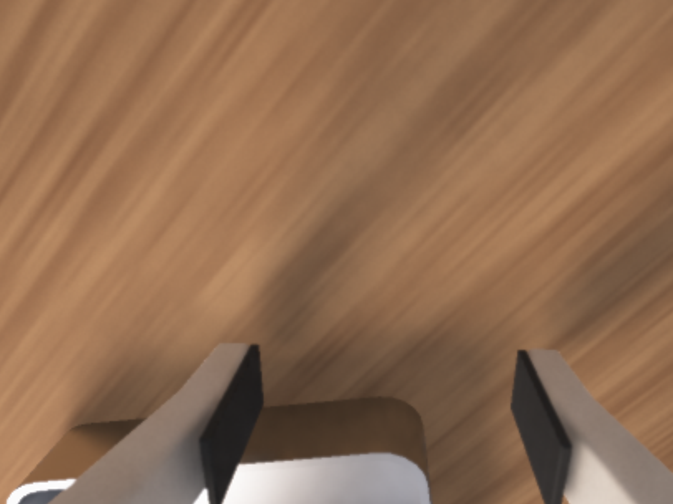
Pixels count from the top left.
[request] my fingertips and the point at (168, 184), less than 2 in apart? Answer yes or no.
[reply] no
